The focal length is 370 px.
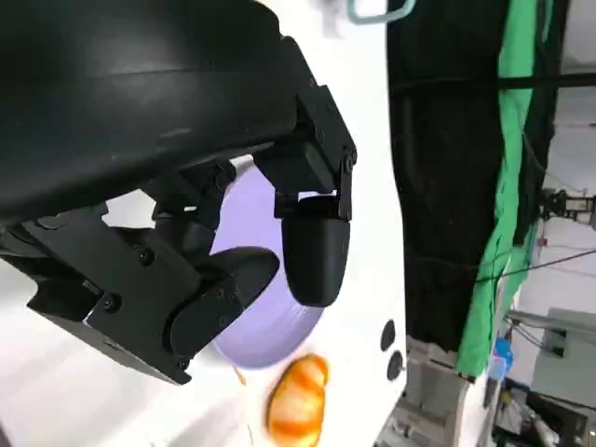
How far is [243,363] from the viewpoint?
0.313 meters

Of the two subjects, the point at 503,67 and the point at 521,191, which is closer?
the point at 503,67

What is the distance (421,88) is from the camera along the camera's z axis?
0.786 m

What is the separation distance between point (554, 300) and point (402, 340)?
1290 mm

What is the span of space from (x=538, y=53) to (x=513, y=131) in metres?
0.236

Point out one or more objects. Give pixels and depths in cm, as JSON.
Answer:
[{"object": "plate", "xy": [271, 326], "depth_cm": 36.8}]

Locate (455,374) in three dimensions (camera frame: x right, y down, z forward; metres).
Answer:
(0.357, 0.352, 0.851)

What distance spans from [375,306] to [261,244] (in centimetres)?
29.9

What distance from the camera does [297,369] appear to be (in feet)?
1.306

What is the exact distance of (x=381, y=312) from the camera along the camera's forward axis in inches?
23.49

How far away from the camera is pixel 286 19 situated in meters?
0.342

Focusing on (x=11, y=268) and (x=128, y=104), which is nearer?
(x=128, y=104)

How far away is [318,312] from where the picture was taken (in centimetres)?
39.5

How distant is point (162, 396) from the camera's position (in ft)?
0.906

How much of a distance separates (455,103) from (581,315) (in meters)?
0.964

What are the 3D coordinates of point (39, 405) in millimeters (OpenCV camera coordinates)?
(-152, 105, 209)

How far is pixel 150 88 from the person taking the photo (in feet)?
0.197

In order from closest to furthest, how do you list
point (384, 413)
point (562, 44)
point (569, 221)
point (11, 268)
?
1. point (11, 268)
2. point (384, 413)
3. point (562, 44)
4. point (569, 221)
